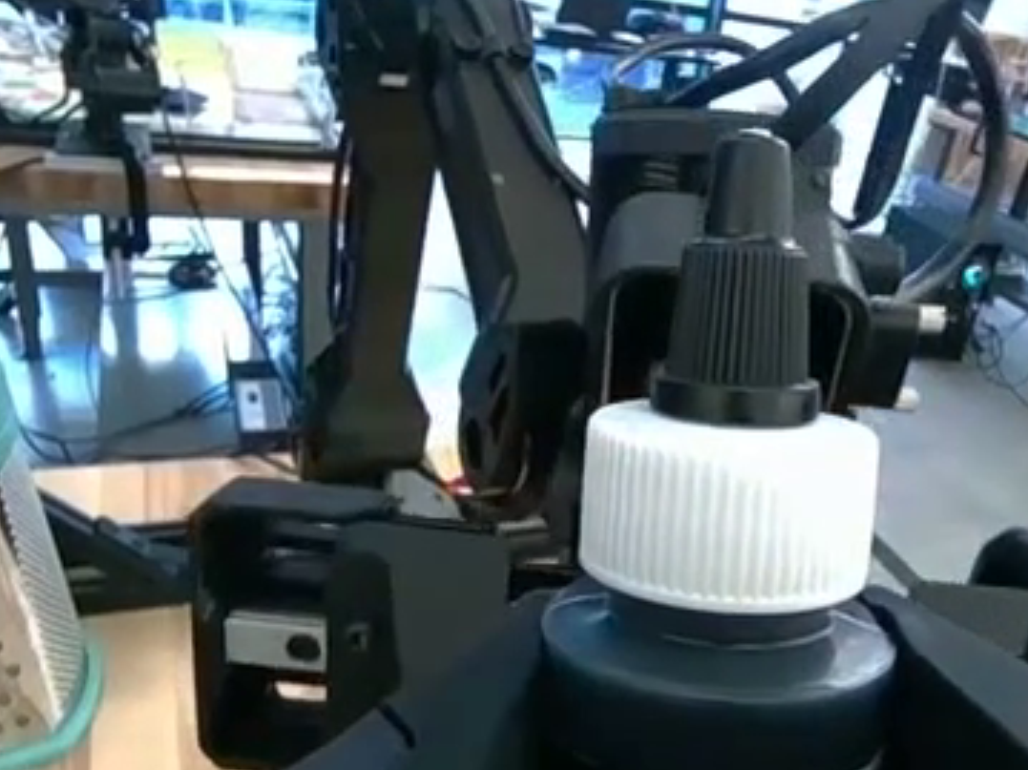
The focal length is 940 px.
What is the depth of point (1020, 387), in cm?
365.4
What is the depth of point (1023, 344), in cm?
378.3
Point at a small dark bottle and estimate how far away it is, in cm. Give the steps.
Location: (720, 659)
Edge pixels: (585, 565), (866, 565)
Size in pixels = 866 − 585 = 281 px
Actual size ≈ 2.6 cm
Distance = focal length × actual size ÷ size in pixels = 940 × 2.6 ÷ 281 = 8.7 cm
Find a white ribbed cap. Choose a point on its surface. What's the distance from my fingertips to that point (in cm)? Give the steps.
Where the fingertips would meet: at (727, 638), depth ≈ 10.9 cm
White ribbed cap: at (728, 525), depth ≈ 8.1 cm
Forward = object depth − fingertip depth = 8.1 − 10.9 = -2.8 cm
Right of the fingertips ≈ -0.3 cm
Down from the fingertips ≈ -1.5 cm
Straight-line distance = √(forward² + right² + down²) = √((-2.8)² + (-0.3)² + (-1.5)²) = 3.2 cm
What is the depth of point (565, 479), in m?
0.293
